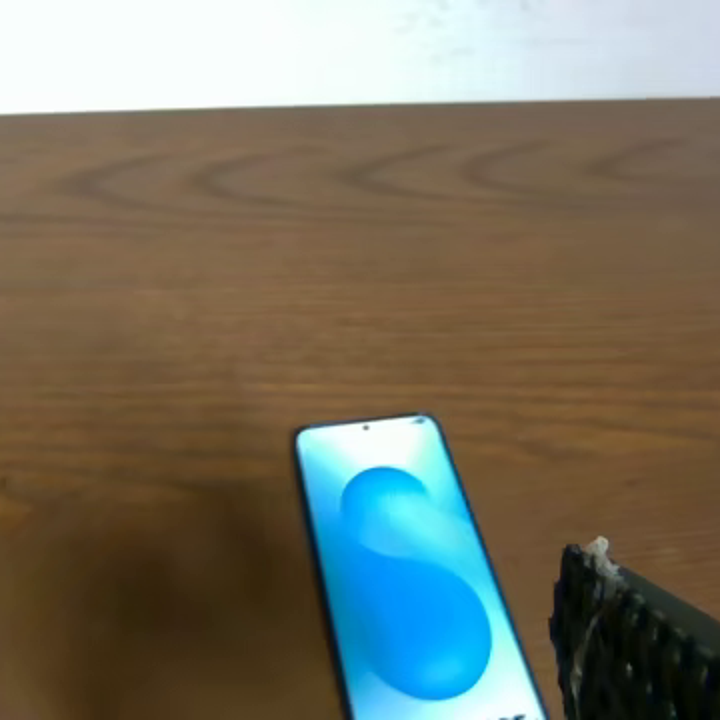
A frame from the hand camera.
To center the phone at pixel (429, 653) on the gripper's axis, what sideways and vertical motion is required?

right by 0.064 meters and down by 0.145 meters

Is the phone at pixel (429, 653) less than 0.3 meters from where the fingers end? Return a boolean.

true

